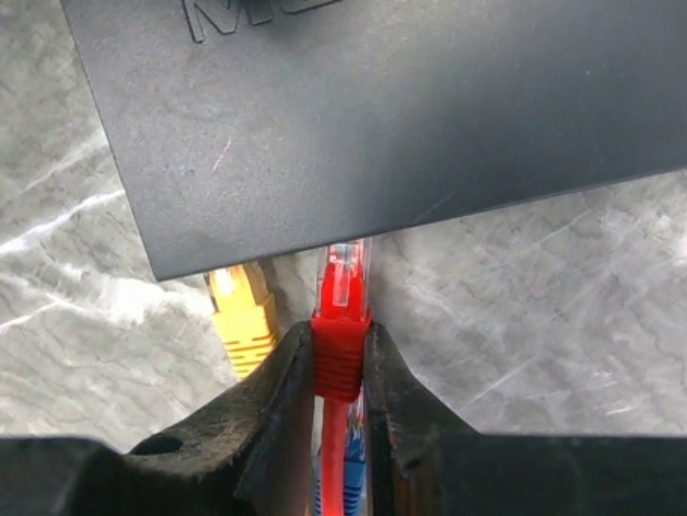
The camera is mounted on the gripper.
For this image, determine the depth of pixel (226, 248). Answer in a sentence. I'd estimate 127 mm.
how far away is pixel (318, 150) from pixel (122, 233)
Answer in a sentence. It comes to 68 mm.
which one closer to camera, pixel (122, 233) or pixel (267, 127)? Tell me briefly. Pixel (267, 127), by the look of it.
